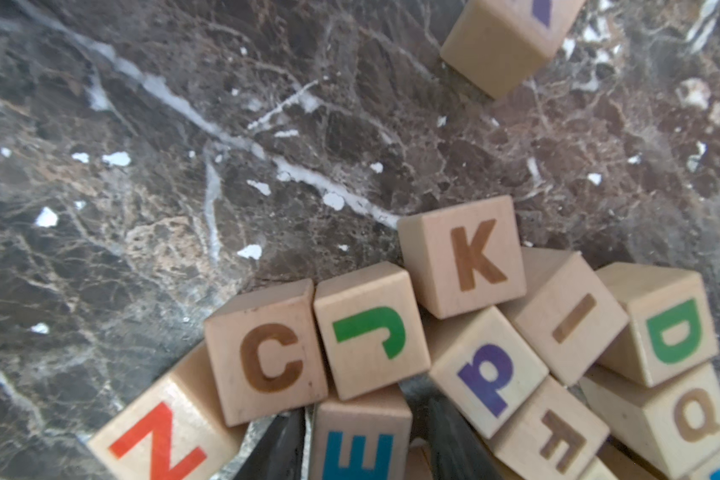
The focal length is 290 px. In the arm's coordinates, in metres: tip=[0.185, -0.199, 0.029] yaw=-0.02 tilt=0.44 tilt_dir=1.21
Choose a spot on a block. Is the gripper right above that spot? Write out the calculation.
Block: pixel (458, 242)
Going straight down, the gripper lands at: (362, 408)
Gap right in the image ≈ 0.027 m
Gap up in the image ≈ 0.052 m
Image right, in the arm's axes = (cos(yaw), sin(yaw)) = (cos(-0.02), sin(-0.02)) = (1.000, -0.020)
Image up, in the arm's axes = (-sin(yaw), cos(yaw)) = (0.020, 1.000)
Move = gap right · image right + gap up · image up = 0.027 · (1.000, -0.020) + 0.052 · (0.020, 1.000) = (0.028, 0.051) m
New position = tip + move = (0.185, -0.199) + (0.028, 0.051) = (0.213, -0.148) m
Length of the move = √(0.028² + 0.051²) = 0.058 m
Lined up (within 0.02 m)? 0.058 ≥ 0.02, so no
